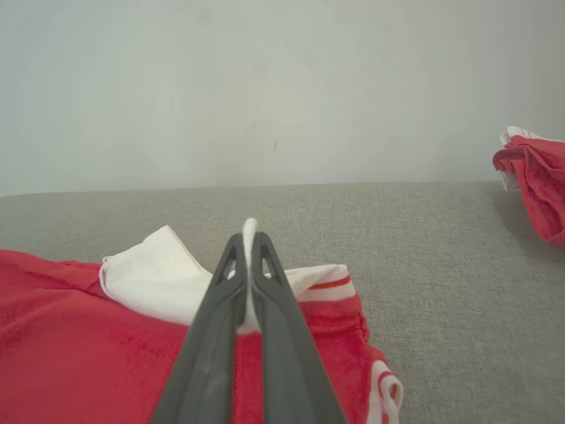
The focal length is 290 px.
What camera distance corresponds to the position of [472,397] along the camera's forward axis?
0.435 ft

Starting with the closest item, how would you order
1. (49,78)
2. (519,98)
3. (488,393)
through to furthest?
(488,393), (519,98), (49,78)

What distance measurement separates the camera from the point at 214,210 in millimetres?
319

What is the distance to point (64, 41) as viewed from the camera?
478 millimetres

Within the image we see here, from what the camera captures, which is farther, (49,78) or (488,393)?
(49,78)

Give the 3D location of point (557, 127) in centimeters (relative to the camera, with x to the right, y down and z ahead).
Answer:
(38.8, -11.9, 42.7)

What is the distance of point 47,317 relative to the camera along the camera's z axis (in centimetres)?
18.4

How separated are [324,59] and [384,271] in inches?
13.62

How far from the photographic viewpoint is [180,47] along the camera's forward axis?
1.494 feet

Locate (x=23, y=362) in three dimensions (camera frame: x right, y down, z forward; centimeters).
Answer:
(-17.1, 9.9, 16.4)

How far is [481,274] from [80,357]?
269 millimetres

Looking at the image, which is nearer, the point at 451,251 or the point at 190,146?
the point at 451,251

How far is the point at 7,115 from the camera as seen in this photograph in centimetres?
57.1

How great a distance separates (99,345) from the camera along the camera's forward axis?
0.557 feet

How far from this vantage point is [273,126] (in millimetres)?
494

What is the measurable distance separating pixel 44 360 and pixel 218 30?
1.500ft

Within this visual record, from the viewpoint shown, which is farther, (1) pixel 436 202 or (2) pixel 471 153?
(2) pixel 471 153

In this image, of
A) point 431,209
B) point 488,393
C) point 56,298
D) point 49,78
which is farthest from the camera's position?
point 49,78

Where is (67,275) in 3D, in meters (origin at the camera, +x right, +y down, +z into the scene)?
(-0.169, 0.050, 0.209)

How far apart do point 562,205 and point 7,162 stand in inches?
37.82

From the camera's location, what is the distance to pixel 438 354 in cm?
15.2

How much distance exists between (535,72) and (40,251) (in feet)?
2.11

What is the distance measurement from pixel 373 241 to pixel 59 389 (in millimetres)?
239
